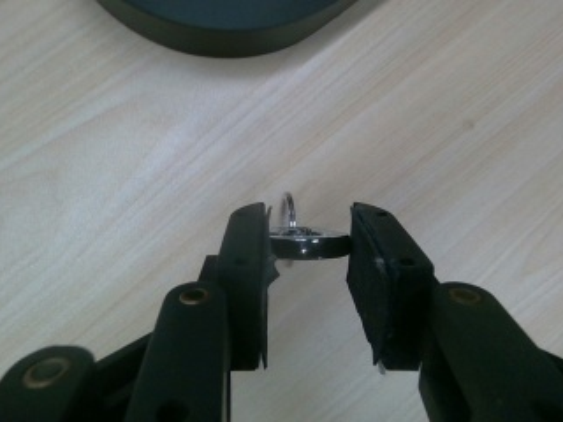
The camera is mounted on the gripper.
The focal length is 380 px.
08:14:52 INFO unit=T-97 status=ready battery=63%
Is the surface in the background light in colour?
Yes, the surface is a pale wood colour.

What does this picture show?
A black two-fingered gripper holds a small shiny metal item with a ring above a light wood-grain surface, with part of a dark, round-edged object at the top.

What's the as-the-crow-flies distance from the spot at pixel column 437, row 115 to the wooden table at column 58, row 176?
roughly 18 cm

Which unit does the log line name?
The log line names unit T-97.

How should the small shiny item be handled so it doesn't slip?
Keep a steady, even pressure on both of its sides and move it slowly.

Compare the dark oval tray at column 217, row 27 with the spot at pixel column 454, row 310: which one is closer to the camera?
the spot at pixel column 454, row 310

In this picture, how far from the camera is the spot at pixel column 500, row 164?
roughly 20 cm

